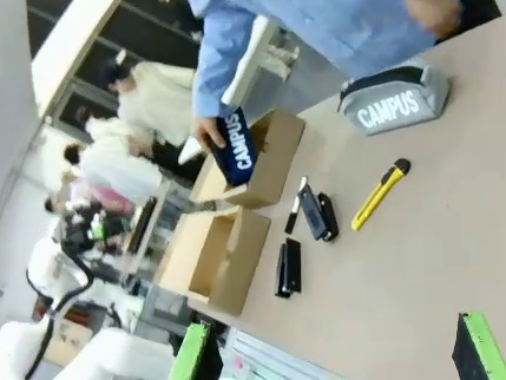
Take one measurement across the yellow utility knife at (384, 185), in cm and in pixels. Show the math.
Real size ≈ 14.5 cm
Edges: (351, 225), (407, 159)
Size in the image = √((407 - 351)² + (225 - 159)²) = 87 px
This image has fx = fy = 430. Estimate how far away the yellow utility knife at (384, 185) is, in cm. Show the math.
Depth = focal length · real size / size in the image = 430 · 14.5 / 87 = 71.7 cm
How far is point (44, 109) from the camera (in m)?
5.030
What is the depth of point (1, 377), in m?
0.830
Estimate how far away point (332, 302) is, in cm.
70.4
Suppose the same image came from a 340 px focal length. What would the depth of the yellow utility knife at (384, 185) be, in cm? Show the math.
Depth = focal length · real size / size in the image = 340 · 14.5 / 87 = 56.7 cm
